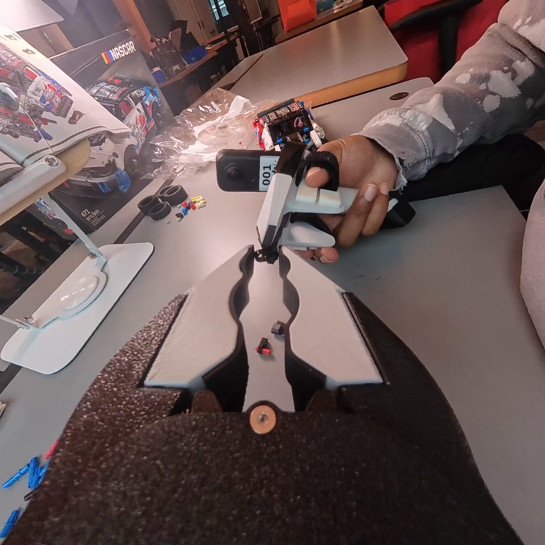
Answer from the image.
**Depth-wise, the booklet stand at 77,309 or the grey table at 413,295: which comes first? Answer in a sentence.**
Between the grey table at 413,295 and the booklet stand at 77,309, the nearer to the camera turns out to be the grey table.

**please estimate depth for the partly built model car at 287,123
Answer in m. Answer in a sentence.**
Relative to the camera, the partly built model car at 287,123 sits at a depth of 0.419 m.

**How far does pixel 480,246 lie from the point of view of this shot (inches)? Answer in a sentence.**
Seen from the camera, pixel 480,246 lies at a depth of 8.6 in.

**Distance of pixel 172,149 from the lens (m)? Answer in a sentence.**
The range from the camera to pixel 172,149 is 0.554 m.

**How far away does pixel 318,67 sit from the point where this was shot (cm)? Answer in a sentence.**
The camera sees pixel 318,67 at a depth of 71.1 cm.

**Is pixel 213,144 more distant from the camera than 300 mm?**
Yes.

